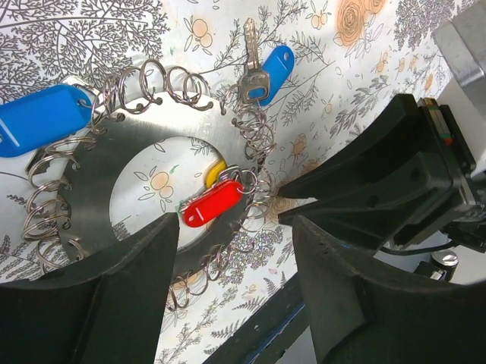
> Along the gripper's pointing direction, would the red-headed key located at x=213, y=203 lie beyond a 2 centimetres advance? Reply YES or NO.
YES
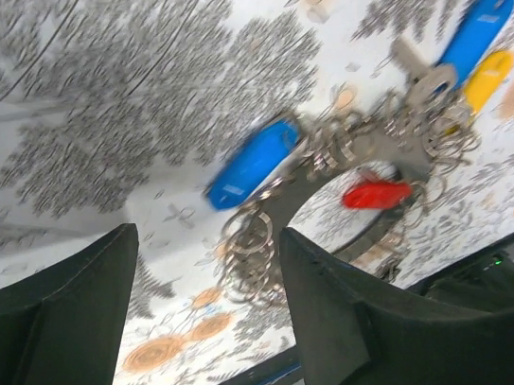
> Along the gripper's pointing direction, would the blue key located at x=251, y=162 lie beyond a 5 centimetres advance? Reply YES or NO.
NO
